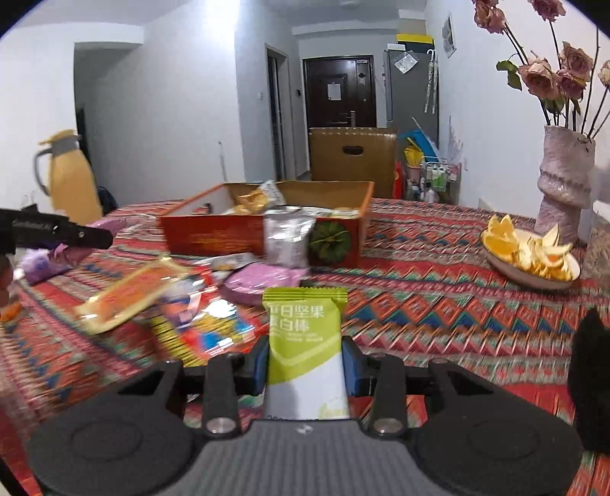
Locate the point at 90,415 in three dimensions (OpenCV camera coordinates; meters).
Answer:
(-0.052, 0.034, 0.047)

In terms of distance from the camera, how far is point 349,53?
3554 millimetres

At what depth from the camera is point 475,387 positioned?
0.070 m

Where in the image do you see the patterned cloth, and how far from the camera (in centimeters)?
[438, 298], 30.1 centimeters

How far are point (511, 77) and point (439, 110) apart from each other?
2.578 m

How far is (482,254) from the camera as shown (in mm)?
385

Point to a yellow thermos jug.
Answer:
(70,179)

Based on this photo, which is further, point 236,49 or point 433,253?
point 236,49

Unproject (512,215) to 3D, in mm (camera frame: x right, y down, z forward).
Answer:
(510, -148, 552)

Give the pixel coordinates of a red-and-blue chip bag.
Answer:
[206,327]

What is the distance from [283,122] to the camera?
3702mm

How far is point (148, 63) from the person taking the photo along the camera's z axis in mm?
2322

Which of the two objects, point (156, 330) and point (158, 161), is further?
point (158, 161)

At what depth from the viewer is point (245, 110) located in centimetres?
262.5

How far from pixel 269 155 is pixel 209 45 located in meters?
1.651

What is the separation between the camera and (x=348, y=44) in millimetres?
3445

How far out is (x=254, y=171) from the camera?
10.010 ft

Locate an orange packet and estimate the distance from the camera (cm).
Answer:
[129, 298], 32.5 cm

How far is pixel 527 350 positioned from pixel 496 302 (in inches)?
3.33

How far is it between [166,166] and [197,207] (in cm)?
315.7

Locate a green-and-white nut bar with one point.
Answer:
(305, 343)

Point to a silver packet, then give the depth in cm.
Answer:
(288, 240), 35.0 cm

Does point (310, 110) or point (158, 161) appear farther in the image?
point (310, 110)
